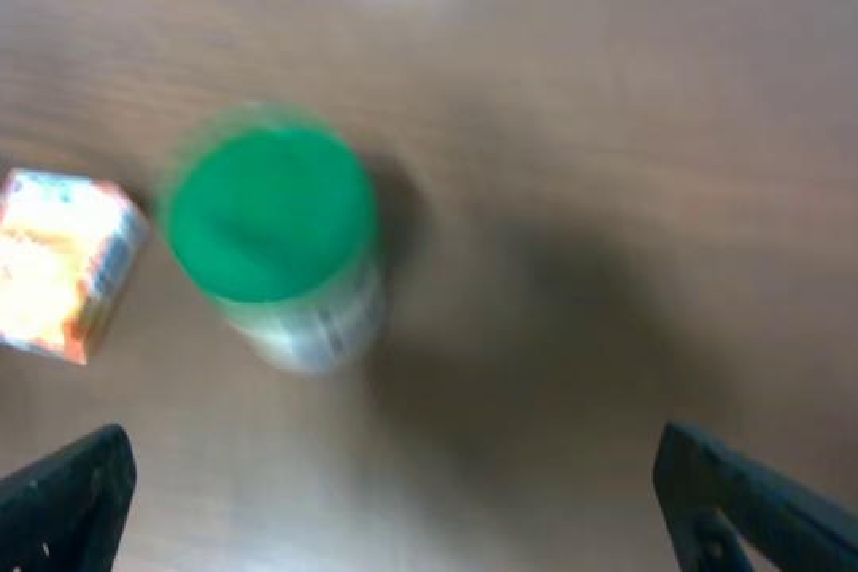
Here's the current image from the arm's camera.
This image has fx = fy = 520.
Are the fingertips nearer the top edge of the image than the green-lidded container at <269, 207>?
no
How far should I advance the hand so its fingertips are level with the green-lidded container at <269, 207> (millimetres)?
84 mm
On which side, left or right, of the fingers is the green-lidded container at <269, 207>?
left
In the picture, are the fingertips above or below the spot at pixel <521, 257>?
below
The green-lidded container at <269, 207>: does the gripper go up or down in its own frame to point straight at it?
up
